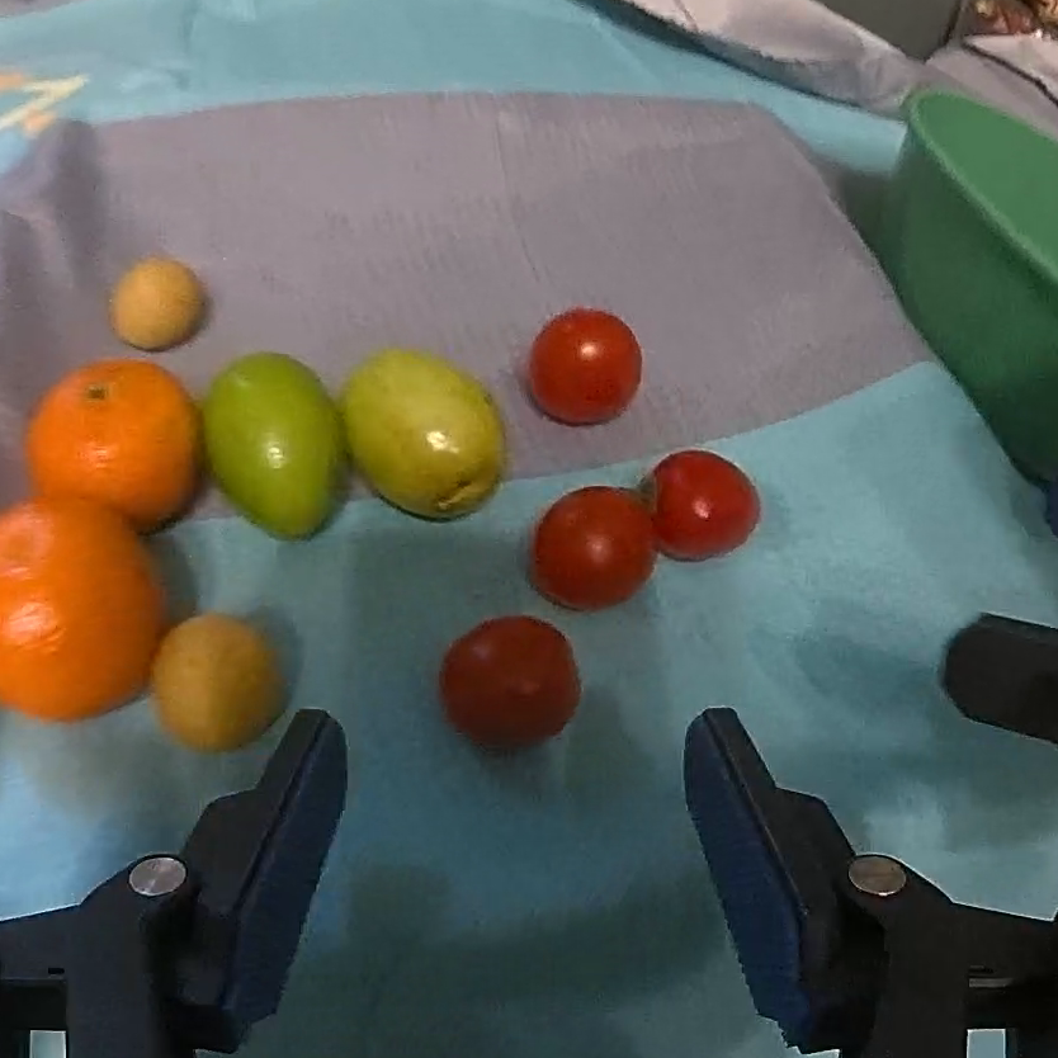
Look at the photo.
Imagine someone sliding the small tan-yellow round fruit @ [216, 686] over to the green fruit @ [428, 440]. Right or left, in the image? right
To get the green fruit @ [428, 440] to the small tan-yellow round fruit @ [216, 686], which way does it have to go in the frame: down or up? down
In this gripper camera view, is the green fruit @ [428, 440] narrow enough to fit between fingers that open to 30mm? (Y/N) N
